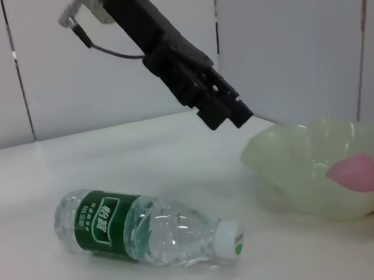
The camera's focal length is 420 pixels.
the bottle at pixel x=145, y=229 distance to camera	37 centimetres
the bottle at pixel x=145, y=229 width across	6 centimetres
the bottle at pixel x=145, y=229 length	18 centimetres
